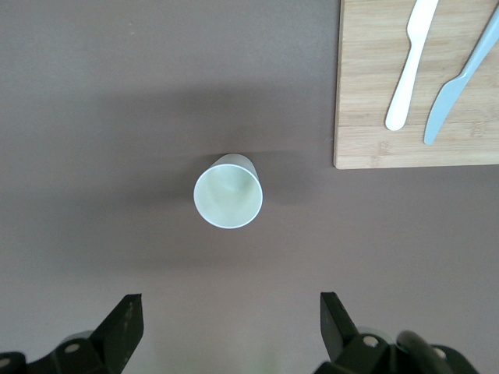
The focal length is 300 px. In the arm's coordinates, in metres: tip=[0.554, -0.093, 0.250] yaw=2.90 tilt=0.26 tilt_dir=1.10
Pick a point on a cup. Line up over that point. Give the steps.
Cup: at (228, 190)
Spot straight below the gripper: (252, 164)
Error right in the image ~ -0.033 m
Error up in the image ~ -0.035 m
Image right, in the arm's axes = (cos(yaw), sin(yaw)) = (cos(2.90), sin(2.90)) = (-0.971, 0.239)
Image up, in the arm's axes = (-sin(yaw), cos(yaw)) = (-0.239, -0.971)
Move = error right * image right + error up * image up = -0.033 * (-0.971, 0.239) + (-0.035) * (-0.239, -0.971) = (0.040, 0.026) m
New position = tip + move = (0.554, -0.093) + (0.040, 0.026) = (0.594, -0.067) m
Distance to move = sqrt(0.040**2 + 0.026**2) = 0.048 m
Lined up before the move (within 0.02 m)? 0.048 >= 0.02, so no
